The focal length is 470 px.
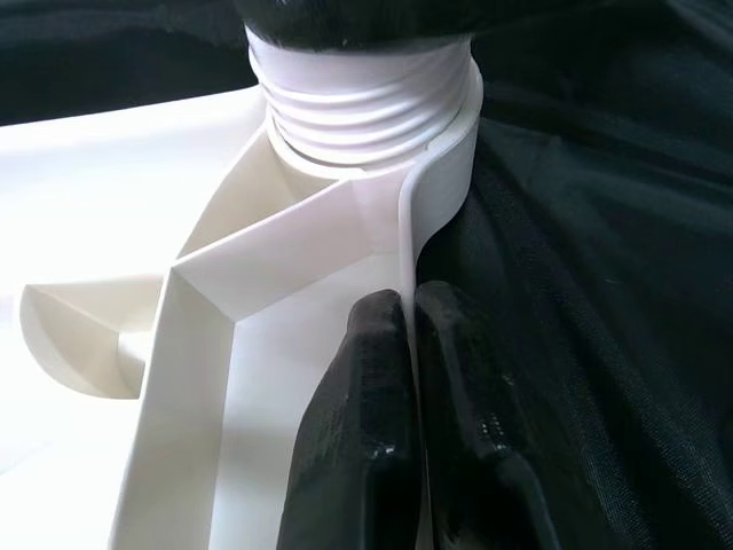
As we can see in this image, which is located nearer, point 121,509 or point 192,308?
point 121,509

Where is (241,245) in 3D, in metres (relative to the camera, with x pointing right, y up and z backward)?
(-0.034, 0.007, -0.122)

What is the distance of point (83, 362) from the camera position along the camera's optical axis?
145 millimetres

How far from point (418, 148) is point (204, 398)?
8.6 cm

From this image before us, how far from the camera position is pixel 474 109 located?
4.66 inches

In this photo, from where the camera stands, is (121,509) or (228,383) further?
(228,383)

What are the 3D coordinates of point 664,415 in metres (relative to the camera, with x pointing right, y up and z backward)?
(0.068, -0.033, -0.107)

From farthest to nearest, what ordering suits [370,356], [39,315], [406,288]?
[39,315]
[406,288]
[370,356]

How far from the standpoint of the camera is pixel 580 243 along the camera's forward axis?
139 mm

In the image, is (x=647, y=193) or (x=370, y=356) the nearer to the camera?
(x=370, y=356)

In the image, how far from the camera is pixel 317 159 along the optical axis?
0.384 ft

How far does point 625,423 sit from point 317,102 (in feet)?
0.333

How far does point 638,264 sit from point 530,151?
0.052 metres

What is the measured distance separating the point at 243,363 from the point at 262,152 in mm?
63

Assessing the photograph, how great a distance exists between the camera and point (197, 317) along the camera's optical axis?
0.130 meters

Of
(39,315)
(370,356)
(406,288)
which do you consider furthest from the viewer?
(39,315)

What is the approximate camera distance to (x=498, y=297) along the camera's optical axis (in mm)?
137

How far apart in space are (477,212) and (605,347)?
5.6 centimetres

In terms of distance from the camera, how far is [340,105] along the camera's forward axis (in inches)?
3.89

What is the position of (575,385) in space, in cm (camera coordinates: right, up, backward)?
(5.2, -2.8, -11.8)

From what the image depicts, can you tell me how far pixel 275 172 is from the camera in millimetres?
143

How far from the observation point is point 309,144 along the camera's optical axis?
4.48 inches
